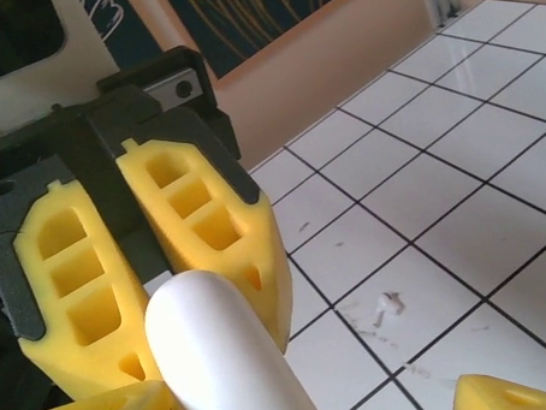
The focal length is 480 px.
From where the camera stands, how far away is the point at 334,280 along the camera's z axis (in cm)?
47.4

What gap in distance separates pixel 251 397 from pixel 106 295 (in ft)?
0.152

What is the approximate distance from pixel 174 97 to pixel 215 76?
576 millimetres

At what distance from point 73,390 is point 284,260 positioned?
55 mm

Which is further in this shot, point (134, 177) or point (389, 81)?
point (389, 81)

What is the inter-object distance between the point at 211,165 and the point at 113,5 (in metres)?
0.588

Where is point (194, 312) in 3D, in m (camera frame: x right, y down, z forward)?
(-0.015, 0.020, 0.090)

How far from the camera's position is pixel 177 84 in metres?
0.161

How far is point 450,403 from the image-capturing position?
0.333 m

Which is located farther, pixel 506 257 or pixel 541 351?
pixel 506 257

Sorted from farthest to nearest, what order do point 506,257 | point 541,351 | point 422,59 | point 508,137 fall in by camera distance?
point 422,59
point 508,137
point 506,257
point 541,351

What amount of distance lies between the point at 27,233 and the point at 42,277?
13 millimetres

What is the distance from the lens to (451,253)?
42.8 cm

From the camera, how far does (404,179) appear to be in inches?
20.95

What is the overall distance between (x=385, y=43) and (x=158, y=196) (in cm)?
76.4

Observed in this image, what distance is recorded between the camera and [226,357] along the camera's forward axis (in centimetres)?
8.3

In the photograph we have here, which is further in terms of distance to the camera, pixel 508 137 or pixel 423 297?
pixel 508 137

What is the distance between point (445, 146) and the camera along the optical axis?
538 millimetres

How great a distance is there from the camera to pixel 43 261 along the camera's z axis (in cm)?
11.0

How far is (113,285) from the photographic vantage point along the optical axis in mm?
108

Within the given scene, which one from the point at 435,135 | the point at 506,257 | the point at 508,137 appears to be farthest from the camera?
the point at 435,135

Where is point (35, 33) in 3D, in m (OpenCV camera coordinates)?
(-0.057, -0.041, 0.120)

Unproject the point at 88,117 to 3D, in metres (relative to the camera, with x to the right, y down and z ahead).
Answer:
(-0.054, -0.025, 0.143)
